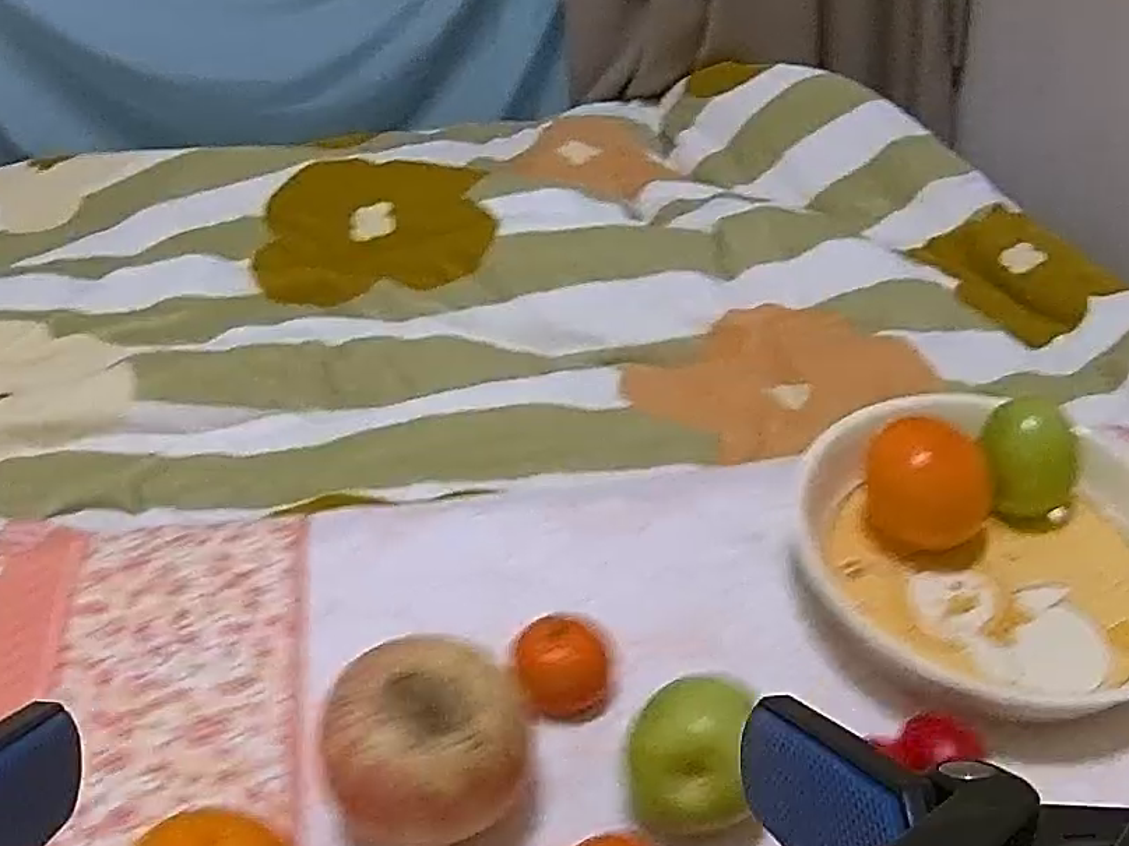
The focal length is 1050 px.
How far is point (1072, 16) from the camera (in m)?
1.087
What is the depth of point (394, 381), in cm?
90.3
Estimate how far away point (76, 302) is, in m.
1.052
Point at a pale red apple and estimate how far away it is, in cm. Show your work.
Location: (421, 739)
Endpoints: (394, 639), (458, 844)
Size in pixels = sqrt((458 - 394)^2 + (844 - 639)^2) = 215 px
Physical size: about 7.0 cm
Distance from the camera = focal length * physical size / size in pixels = 1050 * 7.0 / 215 = 34.2 cm
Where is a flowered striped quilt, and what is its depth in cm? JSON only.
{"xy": [287, 302], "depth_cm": 102.1}
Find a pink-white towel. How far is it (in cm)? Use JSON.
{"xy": [428, 566], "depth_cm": 46.1}
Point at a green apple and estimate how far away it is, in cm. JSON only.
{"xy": [1033, 458], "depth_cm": 41.0}
